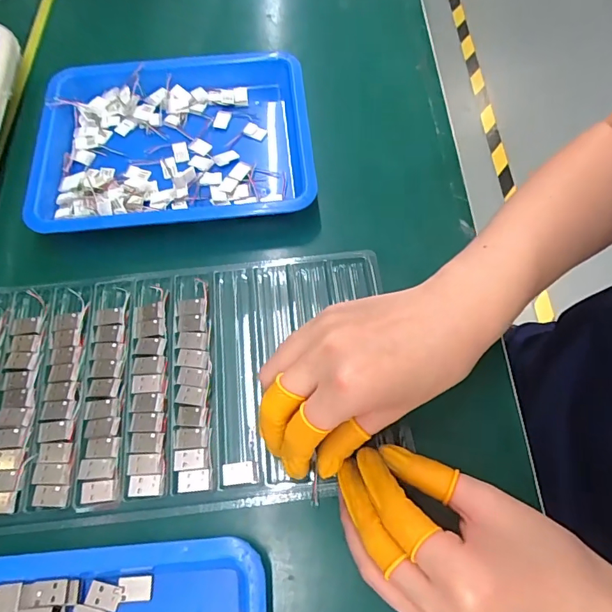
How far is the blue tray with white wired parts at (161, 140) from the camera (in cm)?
36.5
